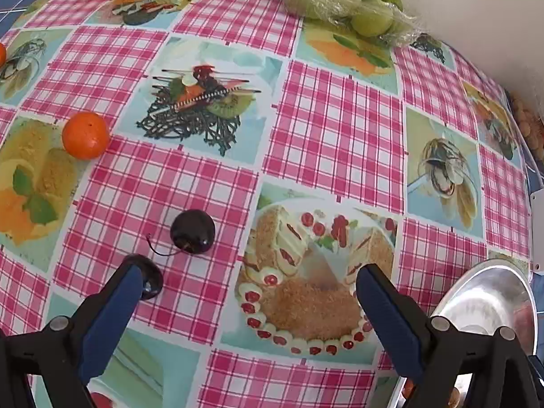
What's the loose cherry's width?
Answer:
28 millimetres wide.
